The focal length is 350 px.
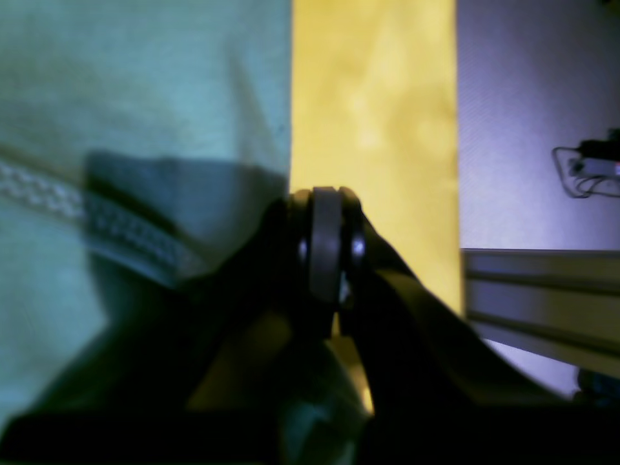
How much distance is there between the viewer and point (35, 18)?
0.320 ft

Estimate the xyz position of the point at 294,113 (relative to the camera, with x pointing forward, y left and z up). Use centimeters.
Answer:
(13.3, 0.6, 4.5)

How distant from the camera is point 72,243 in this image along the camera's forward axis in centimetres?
9.7

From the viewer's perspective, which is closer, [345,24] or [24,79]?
[24,79]

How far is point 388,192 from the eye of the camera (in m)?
0.14

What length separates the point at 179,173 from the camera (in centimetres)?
10.8

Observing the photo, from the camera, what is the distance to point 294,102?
0.13 m

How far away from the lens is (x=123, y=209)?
10.1cm

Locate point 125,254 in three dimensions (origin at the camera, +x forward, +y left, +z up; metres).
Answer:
(0.100, 0.052, -0.006)

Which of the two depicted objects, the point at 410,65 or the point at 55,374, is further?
the point at 410,65

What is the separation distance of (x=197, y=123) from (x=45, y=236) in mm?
52

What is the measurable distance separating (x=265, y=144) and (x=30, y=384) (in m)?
0.10

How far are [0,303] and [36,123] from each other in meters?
0.05

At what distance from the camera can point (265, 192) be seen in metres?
0.12

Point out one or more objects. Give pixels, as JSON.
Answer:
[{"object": "stitched hem band", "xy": [29, 194]}]

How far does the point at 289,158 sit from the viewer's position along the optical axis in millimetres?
125

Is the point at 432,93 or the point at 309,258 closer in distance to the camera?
the point at 309,258

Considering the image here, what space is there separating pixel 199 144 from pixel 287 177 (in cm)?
3.0
